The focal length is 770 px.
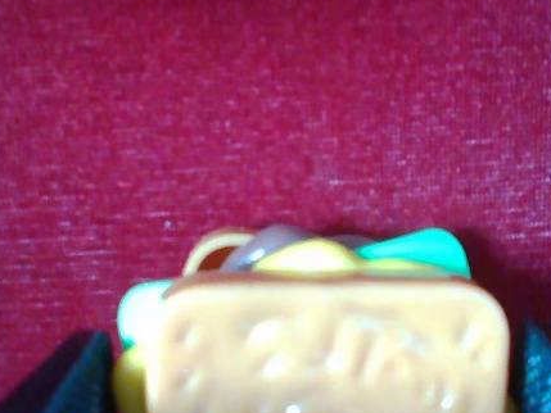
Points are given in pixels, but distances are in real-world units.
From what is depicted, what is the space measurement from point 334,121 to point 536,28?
0.035 m

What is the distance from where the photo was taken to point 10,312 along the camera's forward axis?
140 millimetres

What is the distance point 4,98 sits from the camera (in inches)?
5.15

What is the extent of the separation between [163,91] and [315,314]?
51 millimetres

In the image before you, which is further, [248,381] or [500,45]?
[500,45]

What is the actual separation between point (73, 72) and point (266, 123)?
0.109ft

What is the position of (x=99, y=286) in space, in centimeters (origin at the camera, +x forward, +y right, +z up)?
(13.7, -3.1, -1.4)

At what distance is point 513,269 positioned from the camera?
0.431 feet

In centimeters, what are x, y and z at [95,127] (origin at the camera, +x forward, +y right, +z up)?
(13.1, -3.0, 1.3)

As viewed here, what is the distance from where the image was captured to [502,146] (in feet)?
0.416

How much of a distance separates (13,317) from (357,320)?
0.232 feet

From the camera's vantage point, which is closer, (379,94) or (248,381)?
(248,381)

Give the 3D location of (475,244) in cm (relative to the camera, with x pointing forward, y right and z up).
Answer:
(13.1, 3.4, -0.6)

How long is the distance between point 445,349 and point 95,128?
0.069 m

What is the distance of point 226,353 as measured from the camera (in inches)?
3.87

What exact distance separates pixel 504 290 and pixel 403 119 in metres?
0.034

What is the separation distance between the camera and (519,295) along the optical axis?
13.2cm

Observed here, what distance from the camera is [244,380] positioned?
9.8cm

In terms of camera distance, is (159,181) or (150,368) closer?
(150,368)

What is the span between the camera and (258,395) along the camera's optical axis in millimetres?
99

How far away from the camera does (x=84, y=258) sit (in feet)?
0.448
